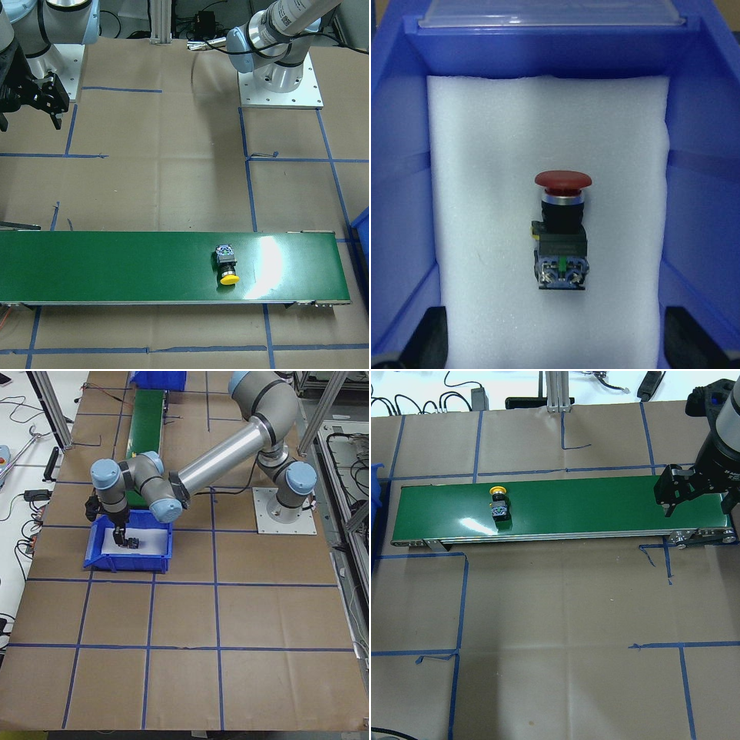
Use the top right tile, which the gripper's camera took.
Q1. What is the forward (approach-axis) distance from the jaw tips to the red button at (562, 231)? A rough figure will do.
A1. 84mm

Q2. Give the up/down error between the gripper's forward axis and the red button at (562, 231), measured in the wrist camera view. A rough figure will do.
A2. 17mm up

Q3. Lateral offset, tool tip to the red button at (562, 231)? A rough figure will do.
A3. 9mm right

